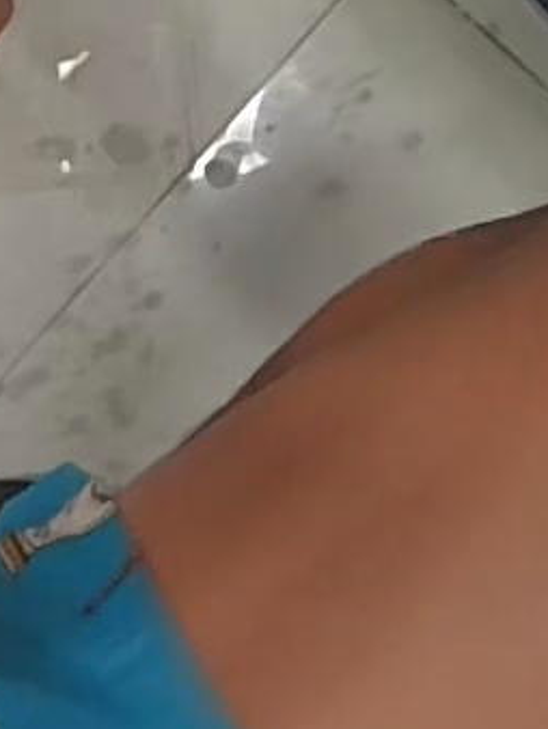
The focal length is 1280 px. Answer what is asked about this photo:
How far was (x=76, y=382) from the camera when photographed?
751 millimetres

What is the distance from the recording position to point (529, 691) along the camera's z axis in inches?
16.64

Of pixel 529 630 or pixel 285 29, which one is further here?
pixel 285 29

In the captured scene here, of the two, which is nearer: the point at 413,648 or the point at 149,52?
the point at 413,648

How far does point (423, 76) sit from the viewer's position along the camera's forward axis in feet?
2.451

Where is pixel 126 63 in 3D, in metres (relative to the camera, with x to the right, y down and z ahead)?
(-0.084, -0.172, 0.714)

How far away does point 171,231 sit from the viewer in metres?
0.747

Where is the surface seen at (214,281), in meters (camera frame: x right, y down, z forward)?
(-0.035, -0.050, 0.761)

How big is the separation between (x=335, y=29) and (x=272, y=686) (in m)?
0.444

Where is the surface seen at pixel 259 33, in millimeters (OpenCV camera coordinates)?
(-7, -193, 730)

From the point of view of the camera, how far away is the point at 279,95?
0.743 meters

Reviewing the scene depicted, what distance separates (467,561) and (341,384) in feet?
0.213

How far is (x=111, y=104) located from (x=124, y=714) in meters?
0.406

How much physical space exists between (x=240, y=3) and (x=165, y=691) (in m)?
0.441

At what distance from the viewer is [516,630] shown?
41.8 cm

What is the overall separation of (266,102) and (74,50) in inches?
4.62

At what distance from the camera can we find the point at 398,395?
414mm

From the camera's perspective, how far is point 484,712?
42.1 cm

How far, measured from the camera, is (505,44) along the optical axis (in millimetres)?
737

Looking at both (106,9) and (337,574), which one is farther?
(106,9)

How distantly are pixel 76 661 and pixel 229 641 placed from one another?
1.94 inches
